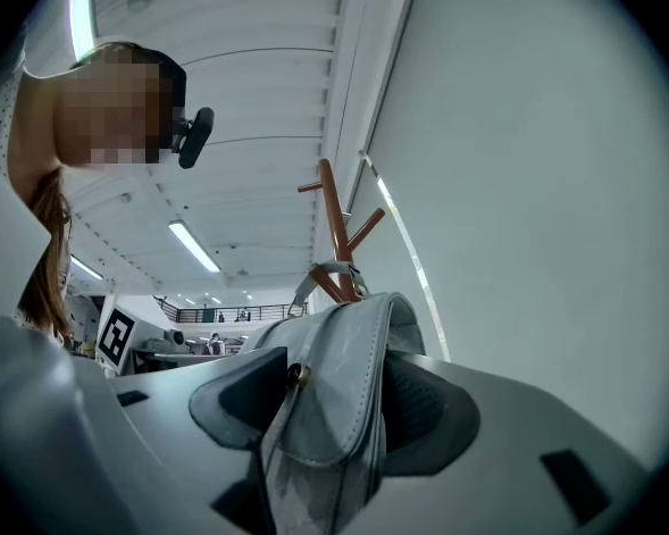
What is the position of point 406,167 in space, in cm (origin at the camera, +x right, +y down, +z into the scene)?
(36.9, -51.1, 77.6)

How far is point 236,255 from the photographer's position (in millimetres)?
2625

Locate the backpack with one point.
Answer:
(341,362)

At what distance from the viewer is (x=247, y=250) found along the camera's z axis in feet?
8.46

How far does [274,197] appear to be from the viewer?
181.3 centimetres

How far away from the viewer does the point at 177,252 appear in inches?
88.10

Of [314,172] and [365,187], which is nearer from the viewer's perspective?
[365,187]

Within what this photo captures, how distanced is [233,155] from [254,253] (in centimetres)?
168.9

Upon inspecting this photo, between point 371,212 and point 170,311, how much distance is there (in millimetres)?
6110

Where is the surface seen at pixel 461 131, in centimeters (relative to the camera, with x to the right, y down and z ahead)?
(44.6, -47.2, 42.5)

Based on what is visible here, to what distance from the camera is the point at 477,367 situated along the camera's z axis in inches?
17.63

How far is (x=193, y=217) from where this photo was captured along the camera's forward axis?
175.8 cm

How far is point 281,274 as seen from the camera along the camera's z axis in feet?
11.17

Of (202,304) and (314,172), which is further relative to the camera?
(202,304)

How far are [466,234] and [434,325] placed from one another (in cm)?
40.3

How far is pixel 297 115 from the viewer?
1103 millimetres

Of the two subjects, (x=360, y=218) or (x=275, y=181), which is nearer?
(x=360, y=218)

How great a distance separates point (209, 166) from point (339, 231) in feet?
5.90
